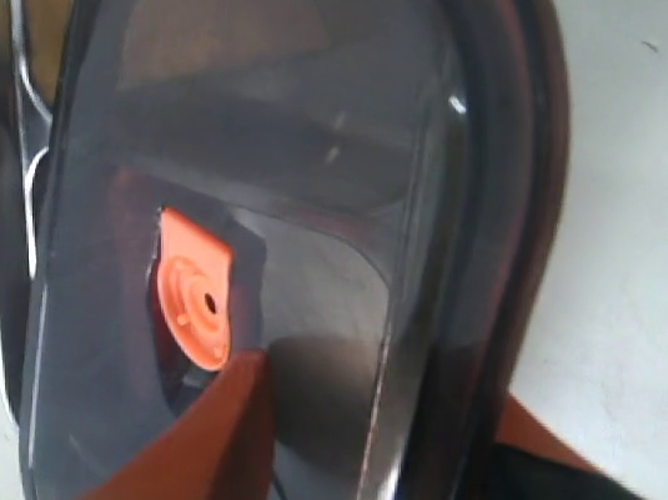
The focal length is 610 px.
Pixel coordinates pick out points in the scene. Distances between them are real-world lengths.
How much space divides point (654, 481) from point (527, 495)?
130 mm

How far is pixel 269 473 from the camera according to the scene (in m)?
0.112

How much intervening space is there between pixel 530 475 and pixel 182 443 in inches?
1.77

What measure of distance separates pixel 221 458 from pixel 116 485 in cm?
1.3

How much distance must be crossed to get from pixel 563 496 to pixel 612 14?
12.0 cm

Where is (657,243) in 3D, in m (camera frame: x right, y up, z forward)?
(0.082, 0.002, 0.155)

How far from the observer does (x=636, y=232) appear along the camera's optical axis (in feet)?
0.515

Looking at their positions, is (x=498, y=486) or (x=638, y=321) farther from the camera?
(x=638, y=321)

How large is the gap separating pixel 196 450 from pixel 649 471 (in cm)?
14.6

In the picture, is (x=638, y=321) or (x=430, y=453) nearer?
(x=430, y=453)

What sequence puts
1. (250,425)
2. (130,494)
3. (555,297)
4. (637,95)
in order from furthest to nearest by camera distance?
(555,297) → (637,95) → (250,425) → (130,494)

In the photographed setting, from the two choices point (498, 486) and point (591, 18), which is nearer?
point (498, 486)

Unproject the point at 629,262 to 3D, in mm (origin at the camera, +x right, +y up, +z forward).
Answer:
(77, -3, 160)

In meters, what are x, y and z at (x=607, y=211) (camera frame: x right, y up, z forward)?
(0.071, 0.010, 0.159)

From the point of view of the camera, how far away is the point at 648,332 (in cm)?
16.3

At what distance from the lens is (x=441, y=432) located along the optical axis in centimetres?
9.6

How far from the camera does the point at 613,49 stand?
147 mm

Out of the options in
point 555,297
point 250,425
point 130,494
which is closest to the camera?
point 130,494

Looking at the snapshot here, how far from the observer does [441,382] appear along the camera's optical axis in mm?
97

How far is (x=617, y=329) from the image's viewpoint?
0.167 meters

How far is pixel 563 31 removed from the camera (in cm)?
15.1

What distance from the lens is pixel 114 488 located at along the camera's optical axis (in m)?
0.074

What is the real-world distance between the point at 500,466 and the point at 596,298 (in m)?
0.101
